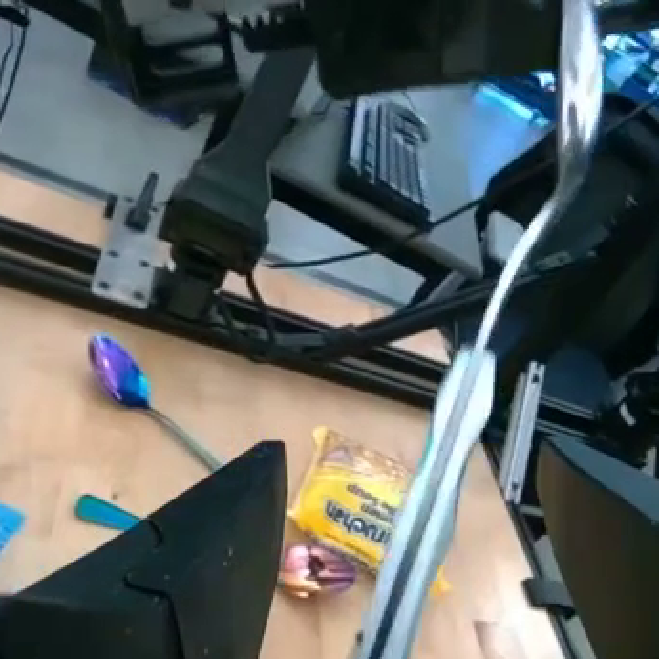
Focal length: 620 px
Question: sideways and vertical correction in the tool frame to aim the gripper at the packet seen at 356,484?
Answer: 0.7 centimeters left / 21.6 centimeters down

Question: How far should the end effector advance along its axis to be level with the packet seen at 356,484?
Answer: 33.7 centimeters

